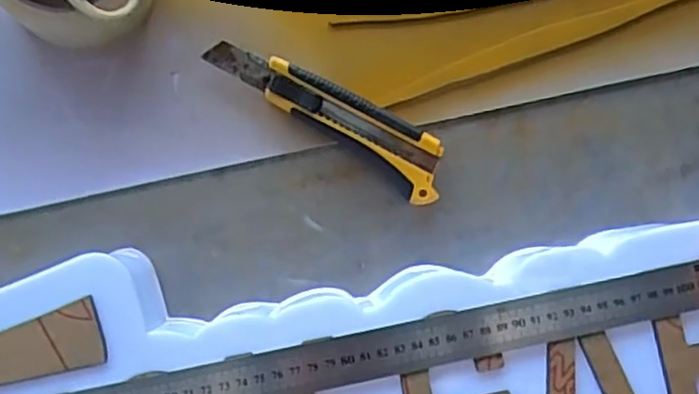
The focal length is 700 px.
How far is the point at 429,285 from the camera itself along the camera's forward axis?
41.2cm

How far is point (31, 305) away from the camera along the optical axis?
0.387 meters

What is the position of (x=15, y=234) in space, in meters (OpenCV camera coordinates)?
(-0.215, 0.024, 0.450)

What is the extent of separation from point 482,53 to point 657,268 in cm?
18.0

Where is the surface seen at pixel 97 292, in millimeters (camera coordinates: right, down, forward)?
(-141, 53, 391)

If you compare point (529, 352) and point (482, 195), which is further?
point (482, 195)

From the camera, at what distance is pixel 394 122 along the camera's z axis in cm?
44.8

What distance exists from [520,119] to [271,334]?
8.66 inches

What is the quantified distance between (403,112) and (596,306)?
0.175m

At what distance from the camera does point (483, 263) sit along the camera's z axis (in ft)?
1.518

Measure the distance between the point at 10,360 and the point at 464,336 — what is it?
0.253 meters

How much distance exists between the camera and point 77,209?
45.6 centimetres

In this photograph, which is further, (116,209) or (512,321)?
(116,209)

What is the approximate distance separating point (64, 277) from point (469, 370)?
0.769ft

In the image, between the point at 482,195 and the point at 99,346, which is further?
the point at 482,195

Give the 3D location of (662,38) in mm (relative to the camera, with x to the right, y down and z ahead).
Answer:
(213, -108, 475)

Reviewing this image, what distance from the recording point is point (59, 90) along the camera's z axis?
46.2cm

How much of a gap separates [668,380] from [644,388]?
0.049 ft

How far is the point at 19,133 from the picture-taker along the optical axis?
18.04 inches

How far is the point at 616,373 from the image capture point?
402 millimetres

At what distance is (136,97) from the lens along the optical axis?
465 mm
